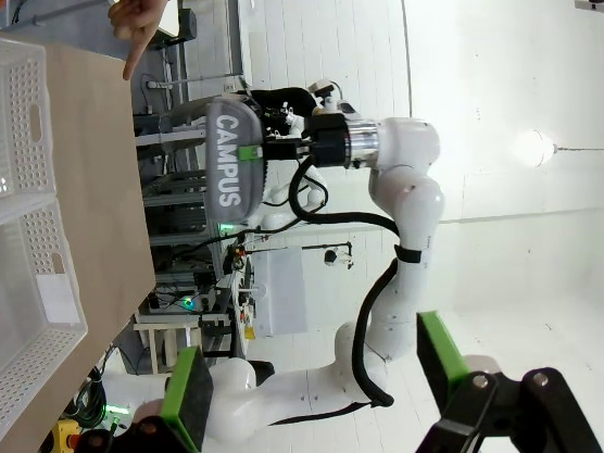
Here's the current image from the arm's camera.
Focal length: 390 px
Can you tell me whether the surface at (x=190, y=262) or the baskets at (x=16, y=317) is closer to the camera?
Of the baskets at (x=16, y=317) and the surface at (x=190, y=262), the one nearer the lens is the baskets at (x=16, y=317).

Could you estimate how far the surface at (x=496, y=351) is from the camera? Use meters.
Measured from the camera, the surface at (x=496, y=351) is 3.44m away.

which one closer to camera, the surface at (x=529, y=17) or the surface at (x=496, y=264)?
Out of the surface at (x=529, y=17) and the surface at (x=496, y=264), closest to the camera is the surface at (x=529, y=17).

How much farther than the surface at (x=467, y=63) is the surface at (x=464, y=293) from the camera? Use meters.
How much farther the surface at (x=464, y=293) is than the surface at (x=467, y=63) from the camera: 0.72m.

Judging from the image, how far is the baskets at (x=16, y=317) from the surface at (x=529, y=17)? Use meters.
Between the baskets at (x=16, y=317) and the surface at (x=529, y=17), the distance is 4.66m.

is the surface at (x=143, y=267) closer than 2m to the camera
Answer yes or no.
yes

